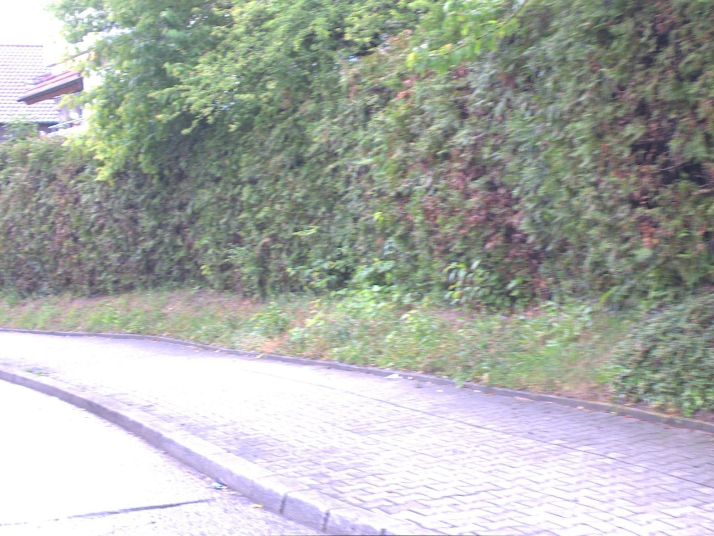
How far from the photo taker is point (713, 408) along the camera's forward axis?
29.2 feet

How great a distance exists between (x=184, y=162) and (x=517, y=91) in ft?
31.2

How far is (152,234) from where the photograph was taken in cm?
2207

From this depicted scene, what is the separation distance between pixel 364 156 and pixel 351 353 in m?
2.32

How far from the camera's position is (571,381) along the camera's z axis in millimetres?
10664

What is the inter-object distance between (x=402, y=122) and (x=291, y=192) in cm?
359

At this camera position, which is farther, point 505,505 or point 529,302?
point 529,302

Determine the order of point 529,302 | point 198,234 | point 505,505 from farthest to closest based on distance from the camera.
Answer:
point 198,234 → point 529,302 → point 505,505

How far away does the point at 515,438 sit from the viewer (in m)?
9.57

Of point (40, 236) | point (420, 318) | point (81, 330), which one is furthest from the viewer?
point (40, 236)

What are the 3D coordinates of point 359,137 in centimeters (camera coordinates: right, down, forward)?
(3, -135, 1590)

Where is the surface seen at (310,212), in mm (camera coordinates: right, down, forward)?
(-529, -619, 17282)

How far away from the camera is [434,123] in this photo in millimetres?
13525

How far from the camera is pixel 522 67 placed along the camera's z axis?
1211 cm

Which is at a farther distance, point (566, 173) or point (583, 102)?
point (566, 173)

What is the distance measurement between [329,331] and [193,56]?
5.49m

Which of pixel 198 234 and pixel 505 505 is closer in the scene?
pixel 505 505

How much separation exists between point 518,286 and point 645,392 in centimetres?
329

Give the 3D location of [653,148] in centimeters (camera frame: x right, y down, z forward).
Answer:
(186, -74, 958)

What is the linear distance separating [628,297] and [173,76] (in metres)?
9.64

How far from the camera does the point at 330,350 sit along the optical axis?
14939 mm

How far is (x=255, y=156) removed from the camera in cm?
1905

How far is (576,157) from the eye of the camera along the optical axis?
35.6 feet
